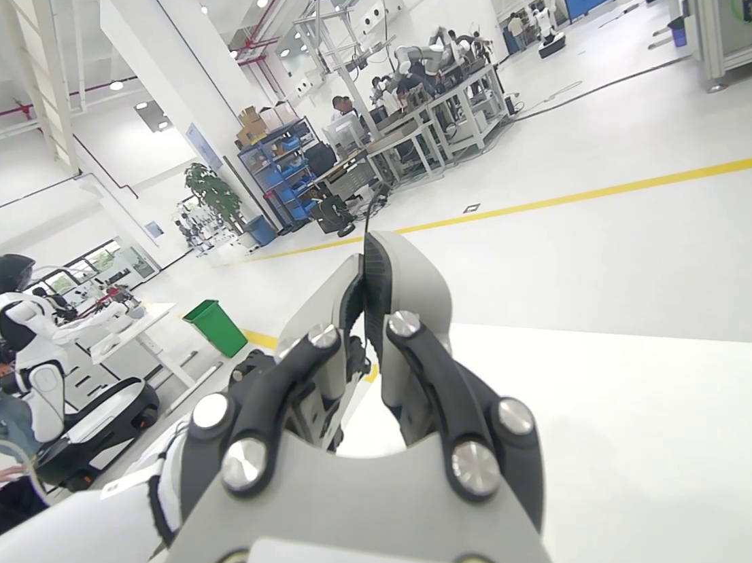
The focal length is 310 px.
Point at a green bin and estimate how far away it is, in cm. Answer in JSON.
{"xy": [211, 320], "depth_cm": 238.4}
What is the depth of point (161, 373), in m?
2.81
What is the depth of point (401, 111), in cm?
410.8
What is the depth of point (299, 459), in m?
0.06
